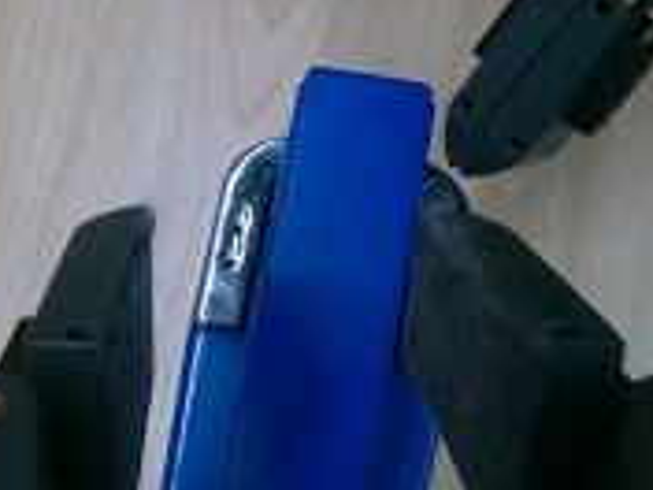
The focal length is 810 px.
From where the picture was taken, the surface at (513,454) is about 7.9 centimeters away.
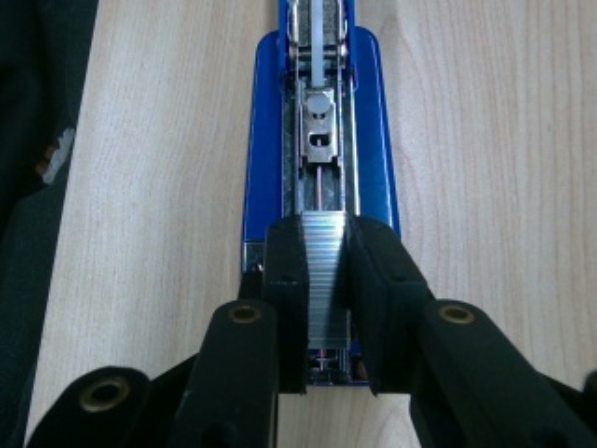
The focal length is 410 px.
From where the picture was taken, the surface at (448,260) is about 15.1 centimeters away.
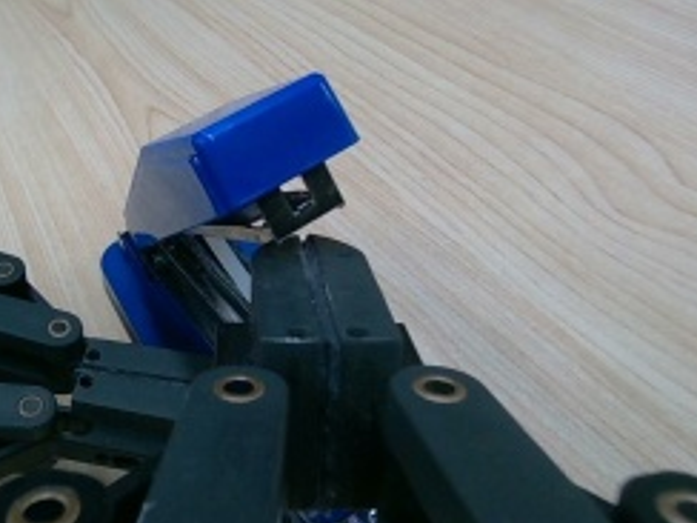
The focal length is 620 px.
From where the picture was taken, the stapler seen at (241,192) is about 8.9 centimeters away.
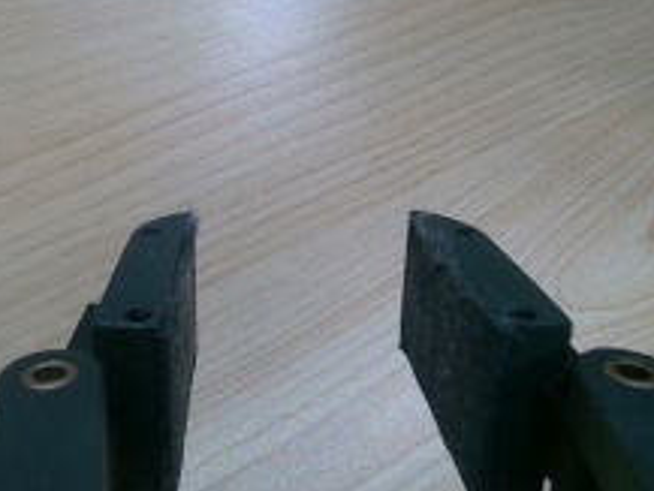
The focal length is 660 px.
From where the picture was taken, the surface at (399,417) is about 16.8 centimeters away.
